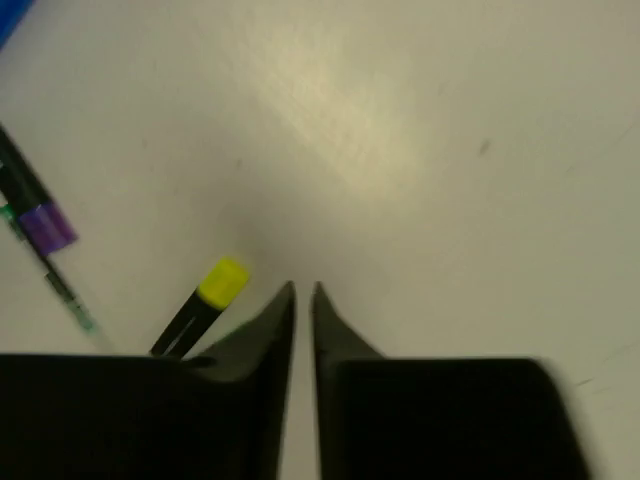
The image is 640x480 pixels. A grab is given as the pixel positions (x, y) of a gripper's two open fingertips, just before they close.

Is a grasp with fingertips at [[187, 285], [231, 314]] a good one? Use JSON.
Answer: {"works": true}

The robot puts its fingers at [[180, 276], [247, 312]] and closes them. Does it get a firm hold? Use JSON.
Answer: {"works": true}

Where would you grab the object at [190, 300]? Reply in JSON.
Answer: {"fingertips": [[174, 294], [224, 330]]}

